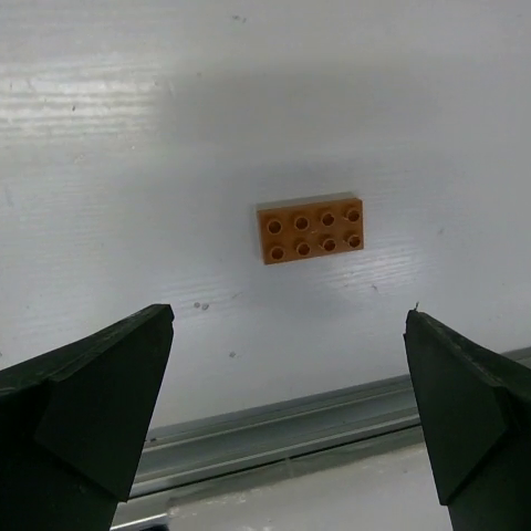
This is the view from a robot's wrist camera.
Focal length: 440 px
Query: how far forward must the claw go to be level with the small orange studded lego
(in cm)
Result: 10.0
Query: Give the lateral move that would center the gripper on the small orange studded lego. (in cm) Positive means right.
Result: 0.6
